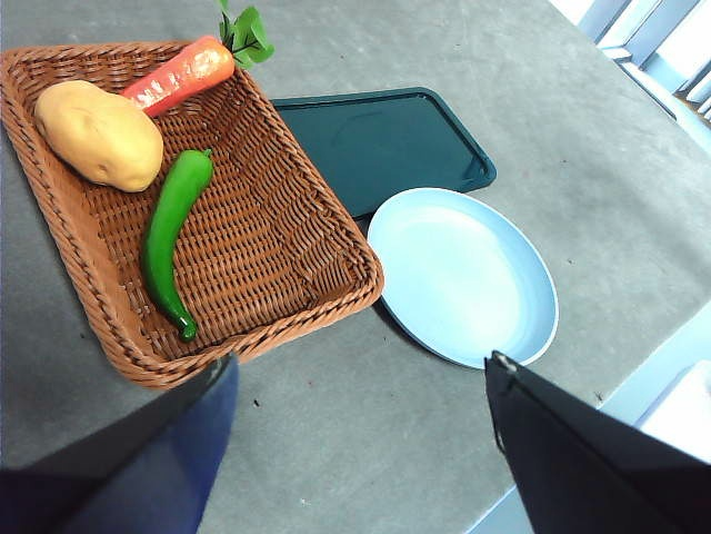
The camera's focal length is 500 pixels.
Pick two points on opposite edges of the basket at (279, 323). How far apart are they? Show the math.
True span ≈ 20.0 cm
Edges: (52, 237), (292, 134)
Apparent span = √((292 − 52)² + (237 − 134)²) = 261 px
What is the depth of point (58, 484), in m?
0.065
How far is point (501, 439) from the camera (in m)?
0.120
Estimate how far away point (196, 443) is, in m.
0.102
